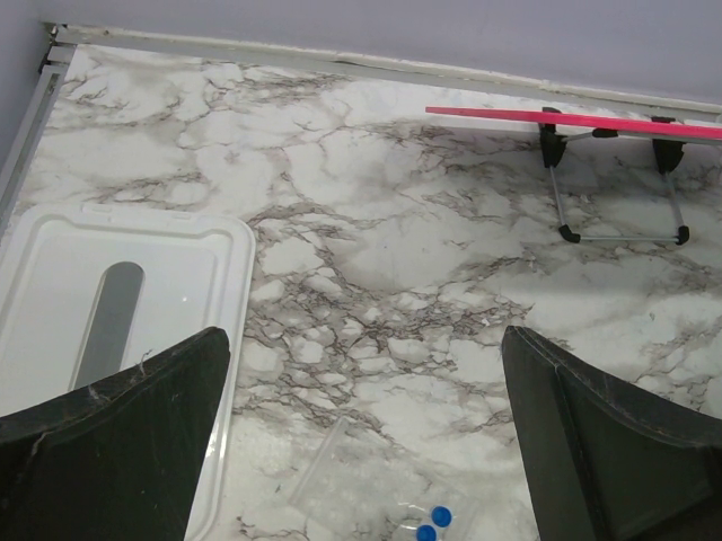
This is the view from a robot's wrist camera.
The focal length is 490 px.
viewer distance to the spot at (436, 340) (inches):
18.2
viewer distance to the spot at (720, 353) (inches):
19.0
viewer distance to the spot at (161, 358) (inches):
4.5
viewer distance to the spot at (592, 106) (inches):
24.3
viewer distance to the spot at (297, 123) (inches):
21.9
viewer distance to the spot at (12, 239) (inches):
17.9
